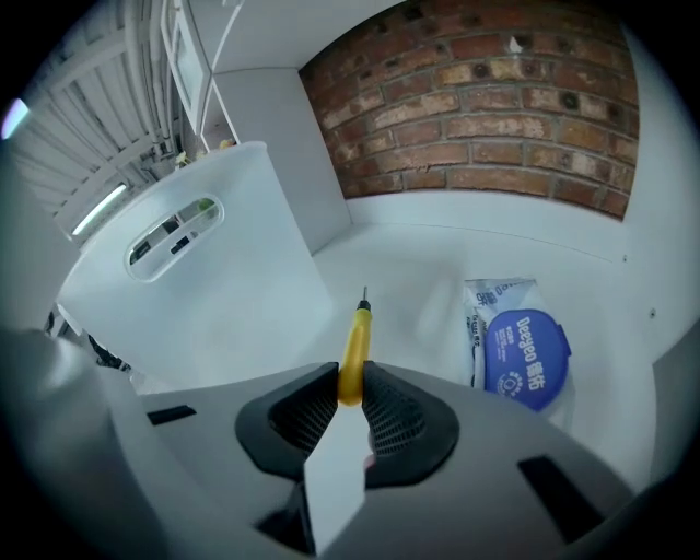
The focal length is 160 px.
Operator: Roughly how much farther back than point (264, 155) is point (357, 152) in centimeters?
Robot: 30.0
Operator: Can you tell how far the box wall at (197, 272) is from the camera in centimeters?
Robot: 10.7
Operator: What's the camera-distance offset of point (364, 201) beyond point (311, 421) in centimeters?
Robot: 38.3
Operator: Which is farther away in this picture, point (289, 138) or point (232, 226)?
Robot: point (289, 138)
Operator: I want to know how far point (218, 208) is from the camera. I need it in centimeters.
Robot: 10.9
Operator: Give the 3D distance separating point (289, 138) and the box wall at (197, 272). I need it in centimeters.
Robot: 39.5
